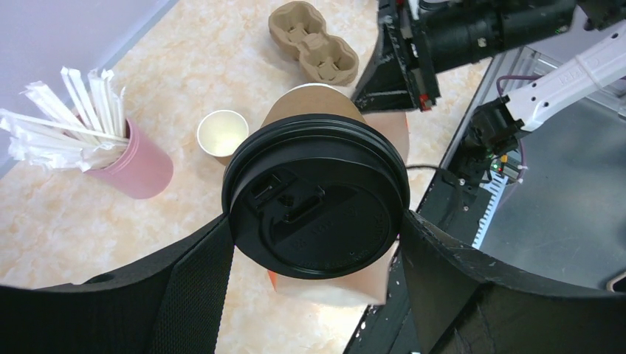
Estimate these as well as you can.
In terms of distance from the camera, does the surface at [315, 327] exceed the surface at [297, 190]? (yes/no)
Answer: yes
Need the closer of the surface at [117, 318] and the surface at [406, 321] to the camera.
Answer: surface at [117, 318]
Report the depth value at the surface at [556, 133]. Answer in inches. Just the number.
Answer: 26.8
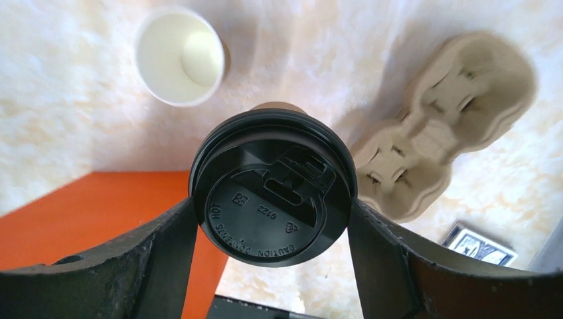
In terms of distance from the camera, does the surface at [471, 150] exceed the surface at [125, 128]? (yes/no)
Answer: no
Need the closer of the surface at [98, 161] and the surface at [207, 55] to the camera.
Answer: surface at [207, 55]
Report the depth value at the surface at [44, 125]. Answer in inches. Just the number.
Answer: 15.8
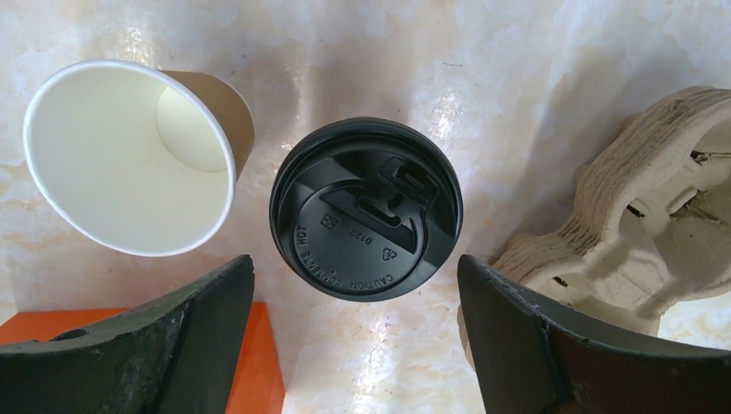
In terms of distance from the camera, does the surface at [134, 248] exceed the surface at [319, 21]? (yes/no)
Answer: no
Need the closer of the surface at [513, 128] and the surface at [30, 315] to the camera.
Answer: surface at [513, 128]
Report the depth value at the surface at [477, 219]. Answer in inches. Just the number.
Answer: 10.9
